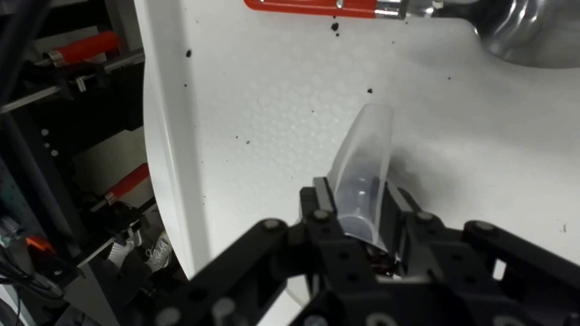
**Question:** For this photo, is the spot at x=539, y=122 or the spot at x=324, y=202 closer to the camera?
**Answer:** spot at x=324, y=202

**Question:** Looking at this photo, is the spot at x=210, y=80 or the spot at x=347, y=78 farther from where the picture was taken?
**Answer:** spot at x=210, y=80

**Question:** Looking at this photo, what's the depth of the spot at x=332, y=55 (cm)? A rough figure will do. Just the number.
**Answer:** 22

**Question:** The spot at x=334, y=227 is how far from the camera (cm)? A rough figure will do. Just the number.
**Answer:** 12

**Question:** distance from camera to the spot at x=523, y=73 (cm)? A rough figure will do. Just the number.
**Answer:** 17

